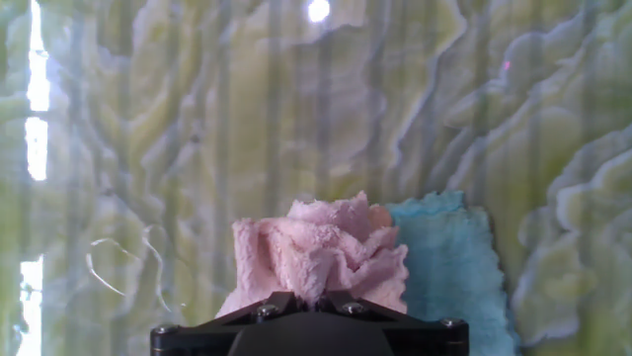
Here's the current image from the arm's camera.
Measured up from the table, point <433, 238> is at 17 millimeters.
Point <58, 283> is 0 millimeters above the table.
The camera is 345 millimeters above the table.
